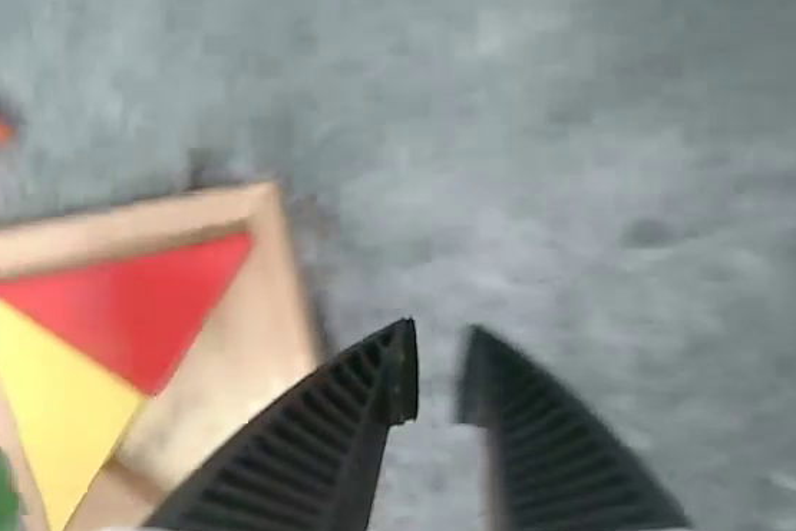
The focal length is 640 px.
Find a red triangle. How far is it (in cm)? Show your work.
Location: (134, 312)
Opposite edges: (121, 260), (148, 393)
Size in the image = sqrt((148 - 121)**2 + (393 - 260)**2) = 136 px
Actual size ~ 4.7 cm
Depth = focal length * actual size / size in the image = 640 * 4.7 / 136 = 22.1 cm
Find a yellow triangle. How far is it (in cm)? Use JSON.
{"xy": [73, 411], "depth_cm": 22.9}
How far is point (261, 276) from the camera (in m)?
0.218
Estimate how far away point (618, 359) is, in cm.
22.1
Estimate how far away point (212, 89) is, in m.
0.211
